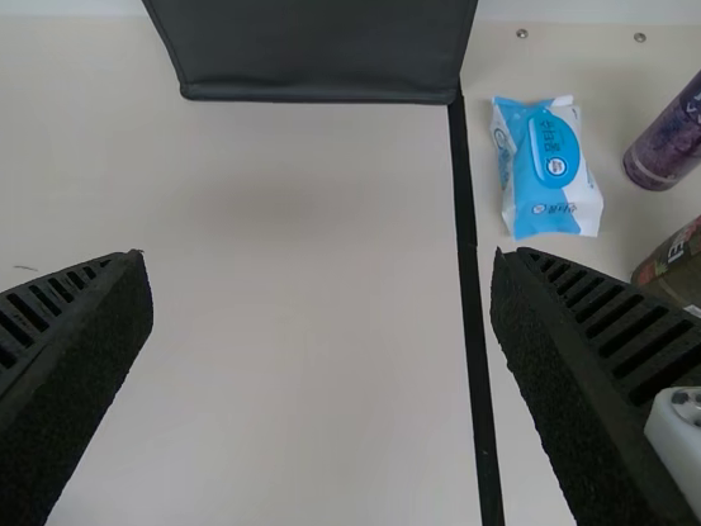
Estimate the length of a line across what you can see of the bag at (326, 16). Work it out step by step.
True span ≈ 29.1 cm
Edge pixels: (150, 16), (473, 16)
Apparent span = 473 - 150 = 323 px
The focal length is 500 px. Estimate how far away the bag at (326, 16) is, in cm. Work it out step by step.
Distance from the camera = focal length × true span / apparent span = 500 × 29.1 / 323 = 45.0 cm
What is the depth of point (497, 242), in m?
0.476
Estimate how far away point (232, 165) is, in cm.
50.6
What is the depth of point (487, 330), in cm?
44.0
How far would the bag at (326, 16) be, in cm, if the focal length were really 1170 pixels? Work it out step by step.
Distance from the camera = focal length × true span / apparent span = 1170 × 29.1 / 323 = 105.4 cm
